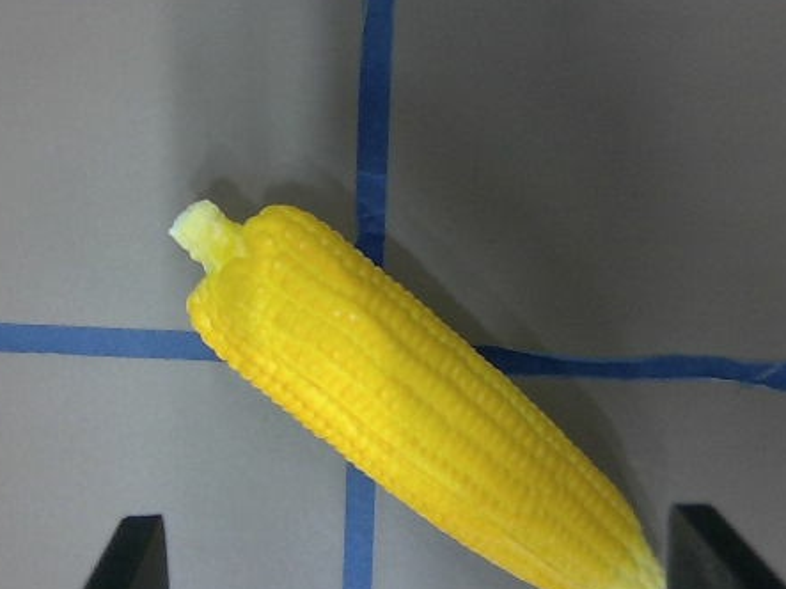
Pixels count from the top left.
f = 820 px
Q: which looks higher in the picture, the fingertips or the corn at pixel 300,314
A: the corn at pixel 300,314
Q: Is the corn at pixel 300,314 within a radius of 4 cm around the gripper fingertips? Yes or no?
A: no
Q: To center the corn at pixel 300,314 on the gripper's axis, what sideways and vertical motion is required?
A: left 2.6 cm, then up 2.8 cm
